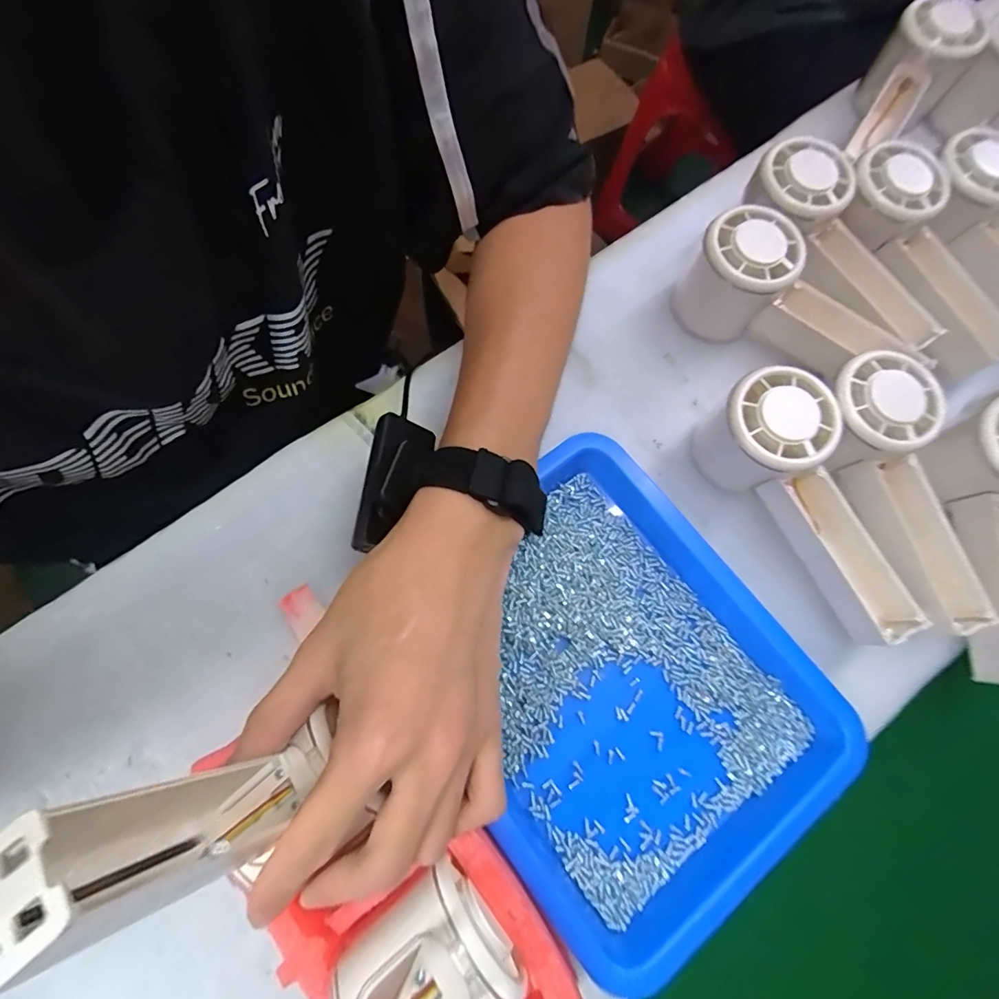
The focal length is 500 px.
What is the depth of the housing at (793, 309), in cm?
30.6
